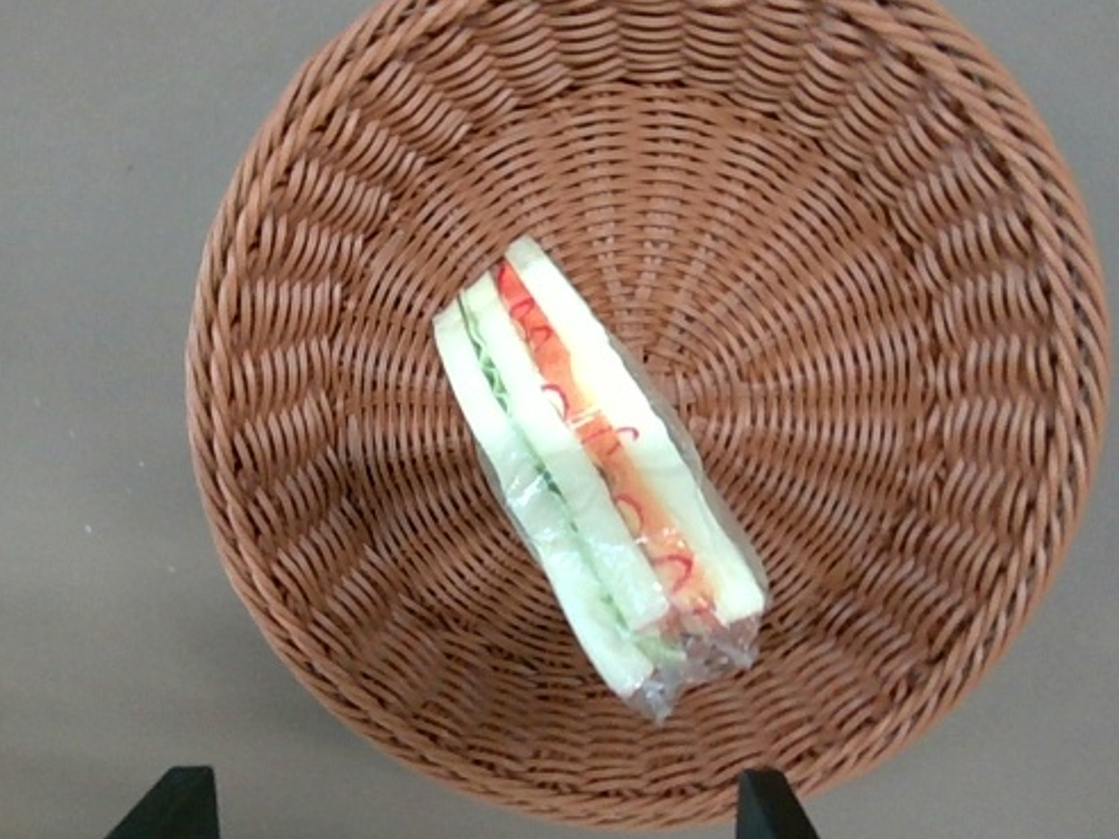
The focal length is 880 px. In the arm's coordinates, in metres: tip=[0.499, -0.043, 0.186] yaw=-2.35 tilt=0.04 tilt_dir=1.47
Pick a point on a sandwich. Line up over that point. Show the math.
Sandwich: at (599, 489)
Spot straight below the gripper: (529, 554)
Gap right in the image ≈ 0.024 m
Gap up in the image ≈ 0.040 m
Image right, in the arm's axes = (cos(yaw), sin(yaw)) = (cos(-2.35), sin(-2.35)) = (-0.703, -0.711)
Image up, in the arm's axes = (-sin(yaw), cos(yaw)) = (0.711, -0.703)
Move = gap right * image right + gap up * image up = 0.024 * (-0.703, -0.711) + 0.040 * (0.711, -0.703) = (0.012, -0.045) m
New position = tip + move = (0.499, -0.043) + (0.012, -0.045) = (0.511, -0.088) m
Distance to move = sqrt(0.012^2 + (-0.045)^2) = 0.047 m
Lined up before the move (within 0.02 m)? 0.047 >= 0.02, so no
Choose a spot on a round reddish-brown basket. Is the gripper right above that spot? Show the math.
Round reddish-brown basket: at (885, 287)
Spot straight below the gripper: (529, 554)
Gap right in the image ≈ 0.127 m
Gap up in the image ≈ 0.095 m
Image right, in the arm's axes = (cos(yaw), sin(yaw)) = (cos(-2.35), sin(-2.35)) = (-0.703, -0.711)
Image up, in the arm's axes = (-sin(yaw), cos(yaw)) = (0.711, -0.703)
Move = gap right * image right + gap up * image up = 0.127 * (-0.703, -0.711) + 0.095 * (0.711, -0.703) = (-0.022, -0.157) m
New position = tip + move = (0.499, -0.043) + (-0.022, -0.157) = (0.477, -0.200) m
Distance to move = sqrt((-0.022)^2 + (-0.157)^2) = 0.159 m
Lined up (within 0.02 m)? 0.159 >= 0.02, so no
